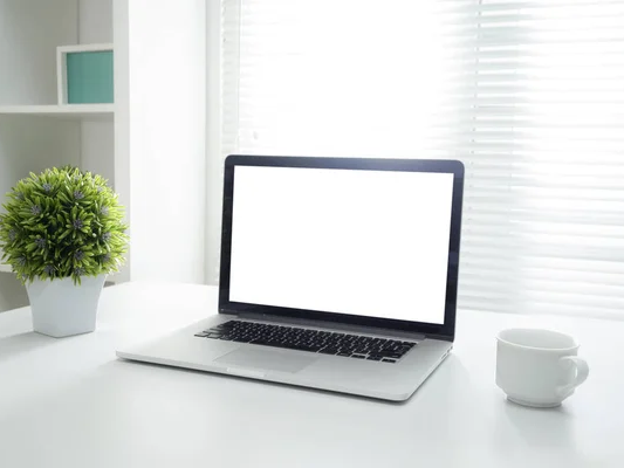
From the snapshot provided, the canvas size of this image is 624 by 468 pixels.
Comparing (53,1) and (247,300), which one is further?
(53,1)

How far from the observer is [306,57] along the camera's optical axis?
1.98 meters

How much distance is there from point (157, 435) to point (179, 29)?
1439 millimetres

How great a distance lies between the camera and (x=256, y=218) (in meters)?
1.21

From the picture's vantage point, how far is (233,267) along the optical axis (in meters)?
1.22

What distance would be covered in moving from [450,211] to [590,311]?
0.92m

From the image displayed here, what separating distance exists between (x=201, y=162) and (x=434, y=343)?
1.21 meters

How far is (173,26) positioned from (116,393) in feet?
4.23

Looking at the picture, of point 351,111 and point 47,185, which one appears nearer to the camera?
point 47,185

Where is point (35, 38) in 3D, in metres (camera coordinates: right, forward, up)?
(-0.79, 1.99, 0.56)

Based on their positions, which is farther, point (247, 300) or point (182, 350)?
point (247, 300)

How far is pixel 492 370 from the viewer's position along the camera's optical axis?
3.26 feet

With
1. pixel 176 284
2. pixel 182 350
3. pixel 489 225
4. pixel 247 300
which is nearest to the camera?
pixel 182 350

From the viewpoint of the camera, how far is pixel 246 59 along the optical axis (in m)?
2.06

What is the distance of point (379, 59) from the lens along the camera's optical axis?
6.28 ft

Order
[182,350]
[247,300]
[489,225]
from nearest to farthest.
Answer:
[182,350], [247,300], [489,225]

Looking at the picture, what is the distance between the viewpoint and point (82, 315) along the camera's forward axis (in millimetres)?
1128

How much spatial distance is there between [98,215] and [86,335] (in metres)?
0.19

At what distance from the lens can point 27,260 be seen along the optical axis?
1.09 m

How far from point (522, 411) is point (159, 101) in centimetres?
131

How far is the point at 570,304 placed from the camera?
1.82 metres

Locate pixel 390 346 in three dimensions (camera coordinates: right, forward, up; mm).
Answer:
(116, 1028, -167)

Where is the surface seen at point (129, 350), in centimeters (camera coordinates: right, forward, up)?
(-26, 99, -17)
